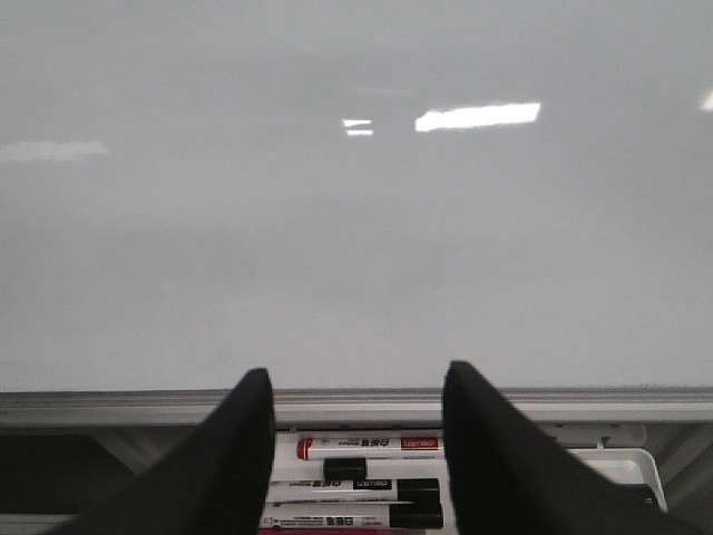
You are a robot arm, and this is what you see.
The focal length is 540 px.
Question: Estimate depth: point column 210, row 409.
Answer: Maybe 29.5 centimeters.

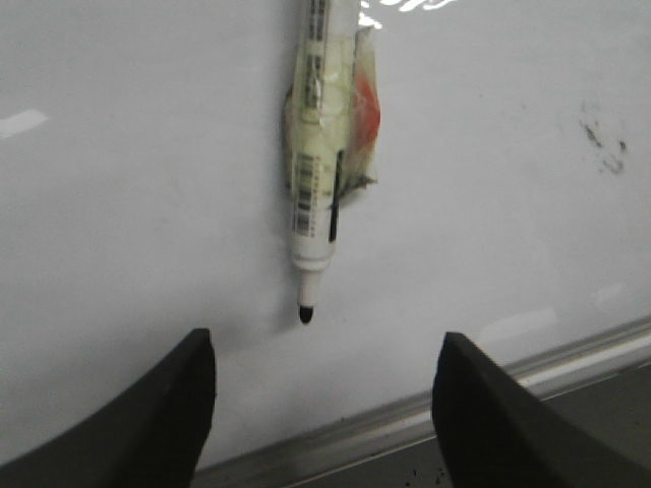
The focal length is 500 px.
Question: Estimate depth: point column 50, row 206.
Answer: Maybe 15.5 centimeters.

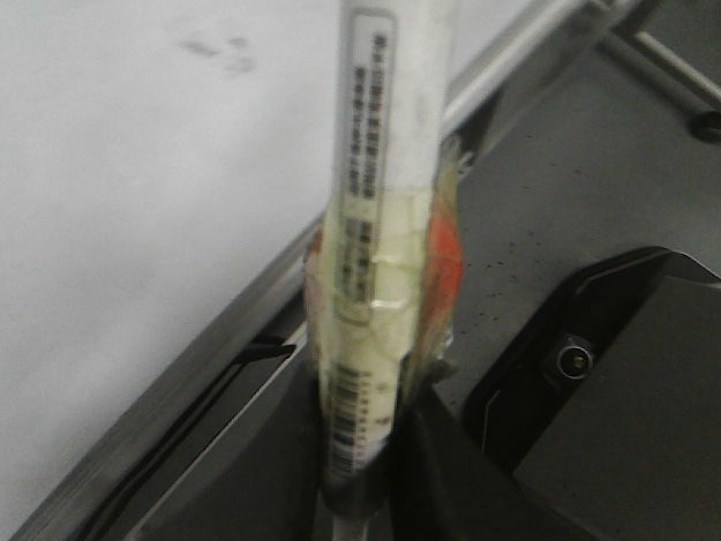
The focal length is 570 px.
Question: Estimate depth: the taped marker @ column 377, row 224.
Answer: Maybe 8.0 centimeters.

